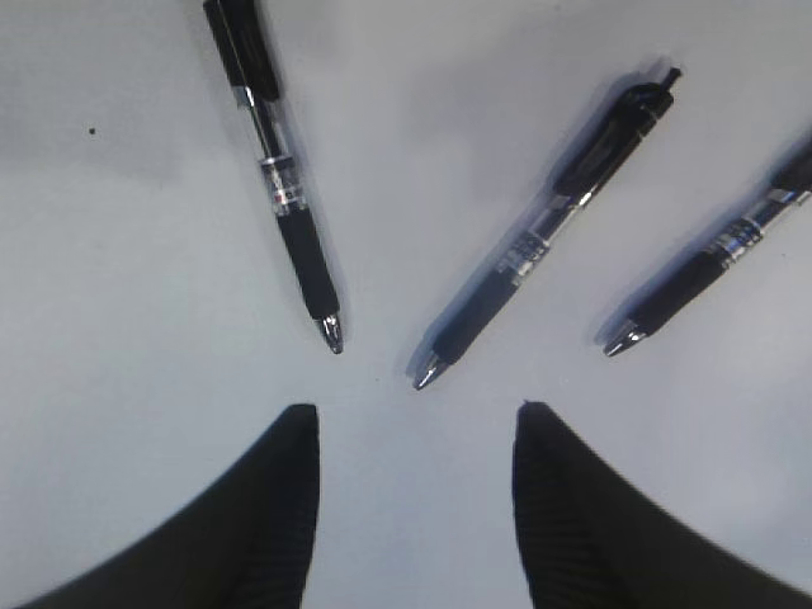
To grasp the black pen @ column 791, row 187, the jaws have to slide right.
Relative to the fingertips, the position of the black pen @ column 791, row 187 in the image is higher.
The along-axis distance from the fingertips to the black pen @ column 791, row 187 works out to 5 inches.
